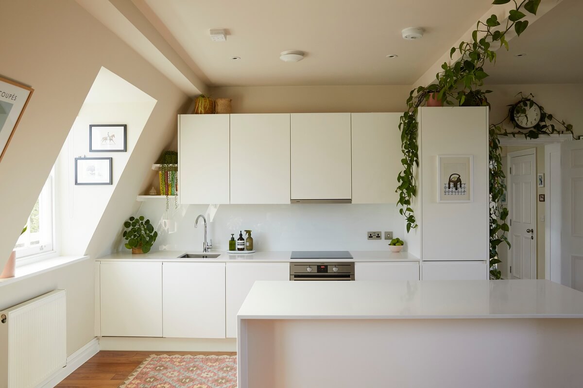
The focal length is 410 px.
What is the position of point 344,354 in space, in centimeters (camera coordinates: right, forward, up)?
(28, 219, -86)

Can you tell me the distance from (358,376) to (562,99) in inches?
152

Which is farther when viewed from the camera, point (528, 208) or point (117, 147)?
point (528, 208)

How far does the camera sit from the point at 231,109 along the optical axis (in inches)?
167

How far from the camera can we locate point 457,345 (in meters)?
2.19

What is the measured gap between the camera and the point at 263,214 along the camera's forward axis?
14.6 feet

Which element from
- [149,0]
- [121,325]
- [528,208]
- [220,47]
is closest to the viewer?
[149,0]

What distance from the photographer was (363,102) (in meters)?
4.48

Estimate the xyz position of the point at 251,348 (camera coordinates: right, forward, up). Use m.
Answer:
(-0.21, 2.16, -0.82)

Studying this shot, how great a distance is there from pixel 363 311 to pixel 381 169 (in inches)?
87.8

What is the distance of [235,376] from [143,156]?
2185 millimetres

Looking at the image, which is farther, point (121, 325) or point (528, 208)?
point (528, 208)

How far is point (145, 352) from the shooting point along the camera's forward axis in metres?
3.89

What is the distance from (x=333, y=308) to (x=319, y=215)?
234cm

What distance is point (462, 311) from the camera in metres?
2.06

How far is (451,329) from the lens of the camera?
2.19m

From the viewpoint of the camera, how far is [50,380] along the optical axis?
312cm

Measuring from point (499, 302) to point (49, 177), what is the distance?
365cm

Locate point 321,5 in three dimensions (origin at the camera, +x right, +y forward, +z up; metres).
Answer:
(0.19, 2.54, 1.17)

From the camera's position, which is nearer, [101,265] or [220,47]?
[220,47]

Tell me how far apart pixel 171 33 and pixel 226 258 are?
2.07 m

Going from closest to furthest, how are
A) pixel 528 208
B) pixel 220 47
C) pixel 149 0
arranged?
pixel 149 0 < pixel 220 47 < pixel 528 208

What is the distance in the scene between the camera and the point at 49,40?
206cm
